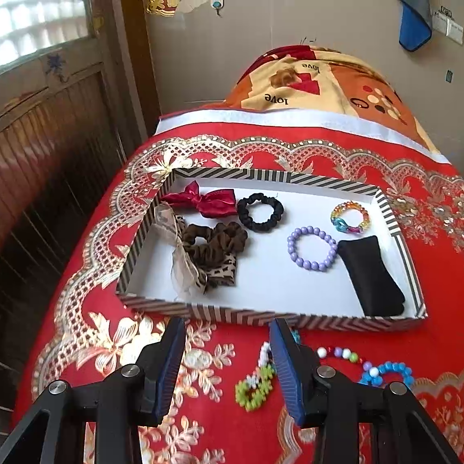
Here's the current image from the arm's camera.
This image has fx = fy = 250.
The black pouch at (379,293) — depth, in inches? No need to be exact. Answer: 9 inches
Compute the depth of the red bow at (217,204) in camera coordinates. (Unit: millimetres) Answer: 323 millimetres
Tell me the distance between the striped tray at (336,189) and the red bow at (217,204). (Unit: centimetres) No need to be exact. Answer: 19 centimetres
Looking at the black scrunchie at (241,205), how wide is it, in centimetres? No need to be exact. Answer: 6 centimetres
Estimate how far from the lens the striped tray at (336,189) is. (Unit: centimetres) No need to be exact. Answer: 35 centimetres
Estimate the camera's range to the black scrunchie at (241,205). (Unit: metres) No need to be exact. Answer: 0.34 metres
